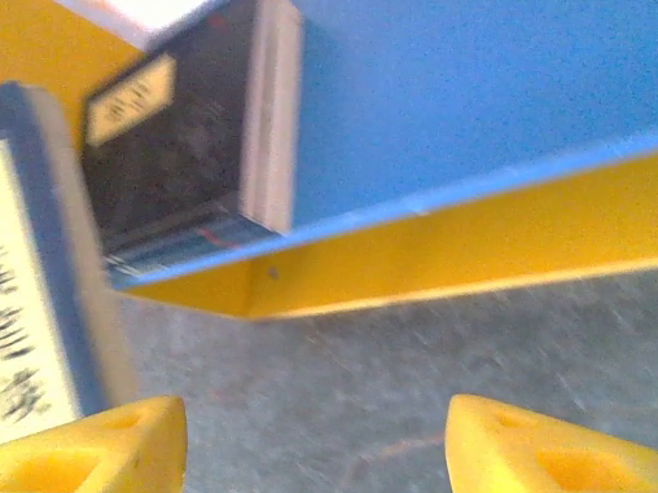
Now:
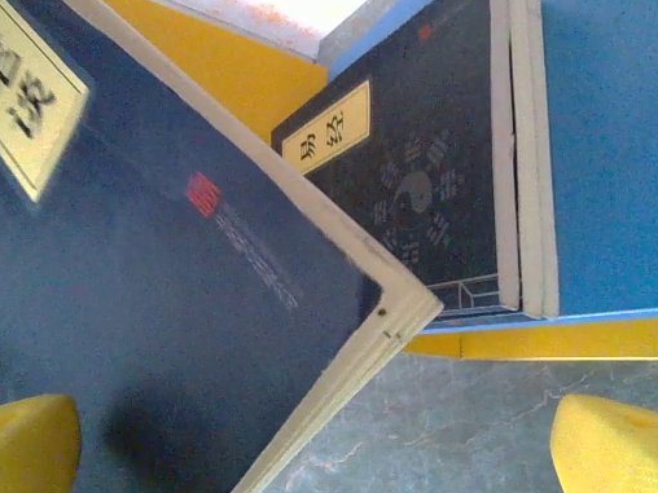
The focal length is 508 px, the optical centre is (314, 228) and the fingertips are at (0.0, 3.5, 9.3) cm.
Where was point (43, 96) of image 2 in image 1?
out of view
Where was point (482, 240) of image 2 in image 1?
[237, 172]
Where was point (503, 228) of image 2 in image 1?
[251, 163]
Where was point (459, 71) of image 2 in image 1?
[234, 53]
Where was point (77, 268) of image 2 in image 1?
out of view
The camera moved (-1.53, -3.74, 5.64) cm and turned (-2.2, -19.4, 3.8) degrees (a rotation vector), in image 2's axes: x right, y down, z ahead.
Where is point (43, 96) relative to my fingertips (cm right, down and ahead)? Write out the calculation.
Match in image 1: out of view, so can't triangulate
Depth by eye ≈ 11.3 cm
Right of the camera = (x - centre x) × depth / focal length = (43 - 314) × 11.3 / 508 = -6.0 cm
Down from the camera = (y - centre y) × depth / focal length = (96 - 228) × 11.3 / 508 = -2.9 cm
From the fingertips = (right, down, depth) - fingertips = (-6.0, -2.9, 11.3) - (0.0, 3.5, 9.3) = (-6.0, -6.4, 2.0) cm
Would the fingertips close on that exact spot? no
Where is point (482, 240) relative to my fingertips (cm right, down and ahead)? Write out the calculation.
Match in image 1: (237, 172)
Lens distortion: small
Without the rotation = (237, 172) rotated by (2.2, 19.4, -3.8) degrees = (406, 151)
Parallax in y = 151 - 240 = -89 px
Pixels from centre = 151 - 228 = -77 px
Depth = (focal length × move down - pixels from centre × move ahead) / parallax = (508 × (-3.74) - (-77) × 5.64) / (-89) = (-1899.92 - (-434.28)) / (-89) = -1465.64 / (-89) = 16.5 cm
Right of the camera = (x - centre x) × depth / focal length = (482 - 314) × 16.5 / 508 = 5.5 cm
Down from the camera = (y - centre y) × depth / focal length = (240 - 228) × 16.5 / 508 = 0.4 cm
From the fingertips = (right, down, depth) - fingertips = (5.5, 0.4, 16.5) - (0.0, 3.5, 9.3) = (5.5, -3.1, 7.2) cm
Would the fingertips close on that exact spot? no
